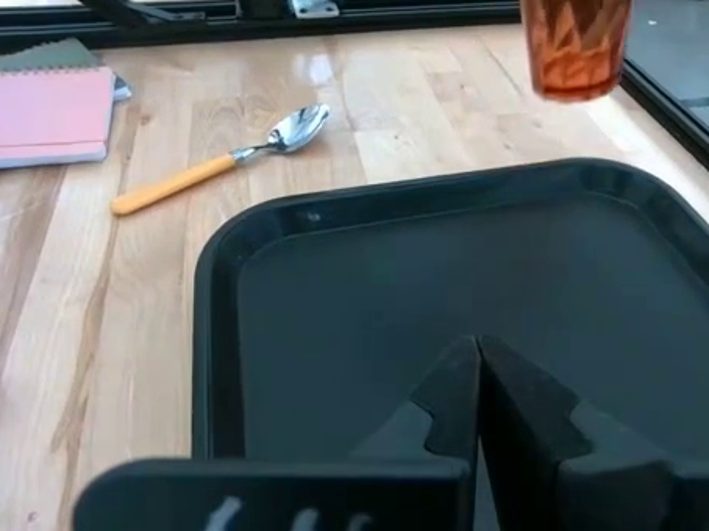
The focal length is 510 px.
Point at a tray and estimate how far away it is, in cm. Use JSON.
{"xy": [555, 256], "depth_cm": 36.5}
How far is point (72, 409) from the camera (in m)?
0.27
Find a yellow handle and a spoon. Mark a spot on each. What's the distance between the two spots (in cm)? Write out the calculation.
Yellow handle: pixel (131, 202), depth ≈ 36.8 cm
Spoon: pixel (299, 127), depth ≈ 43.2 cm
Offset across the image ≈ 12.9 cm
Depth offset = 43.2 − 36.8 = 6.4 cm
Straight-line distance = √(offset across the image² + depth offset²) = √(12.9² + 6.4²) = 14.4 cm
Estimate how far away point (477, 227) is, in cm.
38.2
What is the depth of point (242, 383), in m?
0.28
